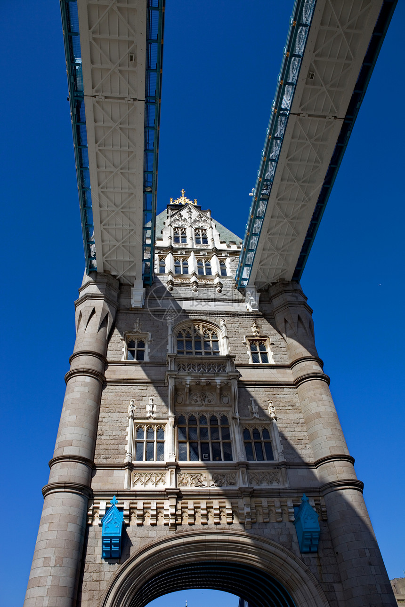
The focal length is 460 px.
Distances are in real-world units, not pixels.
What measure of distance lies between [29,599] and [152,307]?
13.3 m

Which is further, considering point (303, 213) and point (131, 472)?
point (303, 213)

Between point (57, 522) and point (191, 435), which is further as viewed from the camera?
point (191, 435)

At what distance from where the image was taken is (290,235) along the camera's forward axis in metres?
23.6

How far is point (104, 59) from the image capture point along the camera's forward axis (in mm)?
17297

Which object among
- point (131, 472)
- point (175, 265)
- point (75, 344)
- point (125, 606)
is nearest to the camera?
point (125, 606)

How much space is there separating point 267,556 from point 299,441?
4673 millimetres

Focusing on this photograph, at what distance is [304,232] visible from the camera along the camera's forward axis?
76.4ft

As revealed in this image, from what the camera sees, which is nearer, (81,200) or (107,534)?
(107,534)

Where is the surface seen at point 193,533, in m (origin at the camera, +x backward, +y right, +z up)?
(-15.95, -0.32, -7.99)

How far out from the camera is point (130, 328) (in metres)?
22.4

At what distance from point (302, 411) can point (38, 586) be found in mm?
11818

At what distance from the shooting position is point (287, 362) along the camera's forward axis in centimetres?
2211

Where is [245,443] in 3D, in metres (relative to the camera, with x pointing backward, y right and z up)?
(-18.86, 1.75, -5.77)

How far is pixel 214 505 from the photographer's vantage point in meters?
16.7

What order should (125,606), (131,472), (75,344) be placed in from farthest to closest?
1. (75,344)
2. (131,472)
3. (125,606)

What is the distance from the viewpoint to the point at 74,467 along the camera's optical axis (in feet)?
53.8

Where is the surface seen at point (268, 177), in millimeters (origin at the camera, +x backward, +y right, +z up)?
(-21297, 3045, 5861)

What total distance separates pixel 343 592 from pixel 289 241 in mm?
15434

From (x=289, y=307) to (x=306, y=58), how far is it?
37.2 feet

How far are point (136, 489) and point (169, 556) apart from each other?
98.6 inches

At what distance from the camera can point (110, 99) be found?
1827cm

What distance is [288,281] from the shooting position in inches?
983
